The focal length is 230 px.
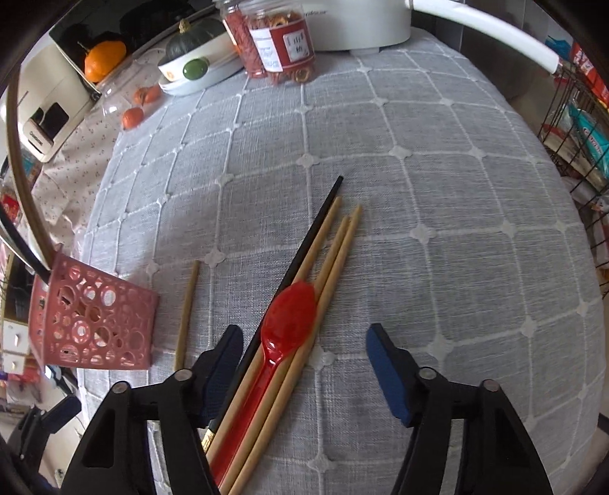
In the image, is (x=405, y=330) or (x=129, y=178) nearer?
(x=405, y=330)

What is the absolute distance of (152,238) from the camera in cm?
18.2

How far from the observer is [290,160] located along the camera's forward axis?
0.559ft

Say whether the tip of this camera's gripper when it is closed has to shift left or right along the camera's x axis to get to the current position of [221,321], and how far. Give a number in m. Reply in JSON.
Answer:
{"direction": "left", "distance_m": 0.057}

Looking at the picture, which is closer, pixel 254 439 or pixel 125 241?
pixel 254 439

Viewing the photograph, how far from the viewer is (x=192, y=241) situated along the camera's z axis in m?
0.170

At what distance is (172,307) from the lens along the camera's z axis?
0.158 meters

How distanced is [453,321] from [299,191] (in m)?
0.133

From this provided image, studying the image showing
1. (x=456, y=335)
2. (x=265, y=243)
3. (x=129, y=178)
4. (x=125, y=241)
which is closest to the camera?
(x=456, y=335)

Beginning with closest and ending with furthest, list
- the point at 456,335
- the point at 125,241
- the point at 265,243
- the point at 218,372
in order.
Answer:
the point at 218,372 → the point at 456,335 → the point at 265,243 → the point at 125,241

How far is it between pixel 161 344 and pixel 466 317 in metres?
0.214

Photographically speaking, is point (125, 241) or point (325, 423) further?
point (125, 241)

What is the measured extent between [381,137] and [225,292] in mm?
167

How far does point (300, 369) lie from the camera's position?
123 mm

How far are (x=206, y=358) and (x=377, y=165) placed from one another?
16.1cm

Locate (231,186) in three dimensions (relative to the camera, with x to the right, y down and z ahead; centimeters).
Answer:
(-6.1, -6.7, 17.6)

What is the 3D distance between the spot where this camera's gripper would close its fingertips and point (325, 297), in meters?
0.022

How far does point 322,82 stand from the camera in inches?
7.68

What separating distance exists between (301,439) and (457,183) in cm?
20.0

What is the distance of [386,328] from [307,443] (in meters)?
0.085

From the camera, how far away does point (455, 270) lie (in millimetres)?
123

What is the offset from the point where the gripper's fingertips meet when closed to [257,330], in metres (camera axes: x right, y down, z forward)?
(-0.031, 0.001, 0.008)

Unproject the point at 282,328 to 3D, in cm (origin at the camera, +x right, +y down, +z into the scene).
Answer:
(-1.3, 3.2, 12.2)

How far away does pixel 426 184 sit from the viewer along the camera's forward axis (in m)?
0.142

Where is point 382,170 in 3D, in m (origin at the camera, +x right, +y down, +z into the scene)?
(0.055, -0.070, 0.152)

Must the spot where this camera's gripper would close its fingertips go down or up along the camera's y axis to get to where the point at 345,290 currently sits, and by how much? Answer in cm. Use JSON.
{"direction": "up", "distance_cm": 2.3}

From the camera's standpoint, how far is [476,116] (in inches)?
5.73
